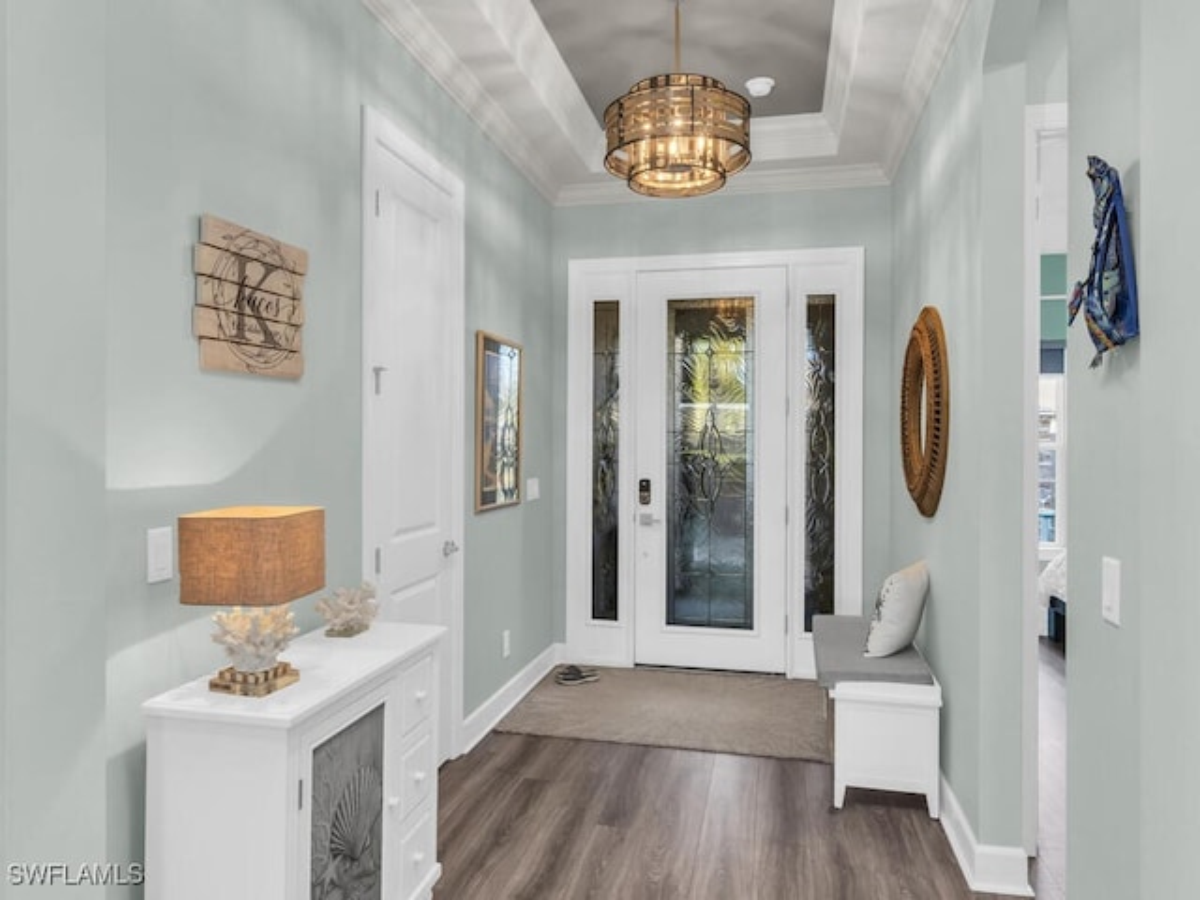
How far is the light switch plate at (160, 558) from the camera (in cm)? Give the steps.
Endpoints: (160, 526), (160, 583)
Real size ~ 12.3 cm
Size in pixels = 583 - 526 = 57 px
Focal length ~ 810 px
Depth = focal length * real size / size in pixels = 810 * 12.3 / 57 = 174.8 cm
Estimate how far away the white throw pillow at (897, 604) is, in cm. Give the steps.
Endpoints: (911, 564), (888, 657)
Real size ~ 37.6 cm
Size in pixels = sqrt((911 - 888)**2 + (657 - 564)**2) = 96 px
Depth = focal length * real size / size in pixels = 810 * 37.6 / 96 = 317.2 cm
